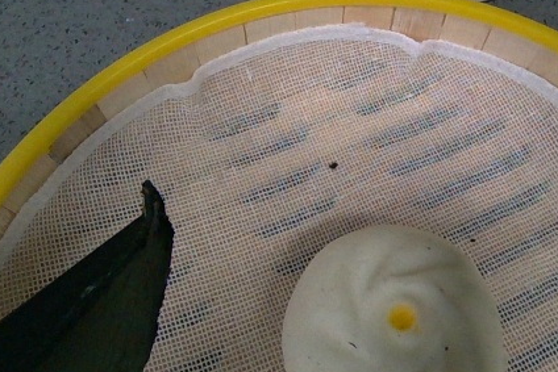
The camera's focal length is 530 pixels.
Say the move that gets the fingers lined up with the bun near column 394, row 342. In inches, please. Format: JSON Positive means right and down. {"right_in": 0.1, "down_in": 1.4}
